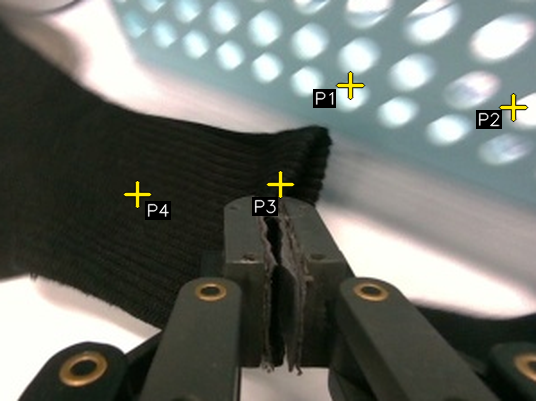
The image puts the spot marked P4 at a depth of 12.0cm.
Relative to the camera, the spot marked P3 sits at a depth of 11.2cm.
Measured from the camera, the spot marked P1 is 12.0cm away.
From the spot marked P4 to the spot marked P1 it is 7.4cm.
